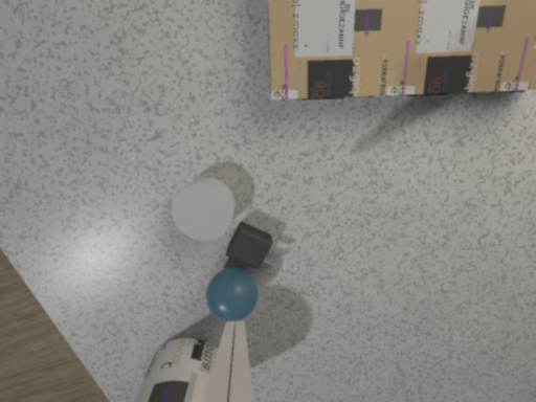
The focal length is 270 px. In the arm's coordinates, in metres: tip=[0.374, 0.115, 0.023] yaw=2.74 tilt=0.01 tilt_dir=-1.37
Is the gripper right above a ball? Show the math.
Ball: pixel (231, 294)
Spot straight below the gripper: (244, 238)
Gap right in the image ≈ -0.010 m
Gap up in the image ≈ -0.037 m
Image right, in the arm's axes = (cos(yaw), sin(yaw)) = (cos(2.74), sin(2.74)) = (-0.920, 0.391)
Image up, in the arm's axes = (-sin(yaw), cos(yaw)) = (-0.391, -0.920)
Move = gap right × image right + gap up × image up = -0.010 × (-0.920, 0.391) + (-0.037) × (-0.391, -0.920) = (0.024, 0.030) m
Target = tip + move = (0.374, 0.115) + (0.024, 0.030) = (0.398, 0.145) m
Distance to move = √(0.024² + 0.030²) = 0.038 m
Lined up (within 0.02 m)? 0.038 ≥ 0.02, so no
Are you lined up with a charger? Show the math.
Charger: pixel (251, 246)
Spot straight below the gripper: (244, 238)
Gap right in the image ≈ 0.005 m
Gap up in the image ≈ -0.008 m
Image right, in the arm's axes = (cos(yaw), sin(yaw)) = (cos(2.74), sin(2.74)) = (-0.920, 0.391)
Image up, in the arm's axes = (-sin(yaw), cos(yaw)) = (-0.391, -0.920)
Move = gap right × image right + gap up × image up = 0.005 × (-0.920, 0.391) + (-0.008) × (-0.391, -0.920) = (-0.001, 0.009) m
Target = tip + move = (0.374, 0.115) + (-0.001, 0.009) = (0.373, 0.124) m
Distance to move = √((-0.001)² + 0.009²) = 0.009 m
Lined up (within 0.02 m)? 0.009 < 0.02, so yes
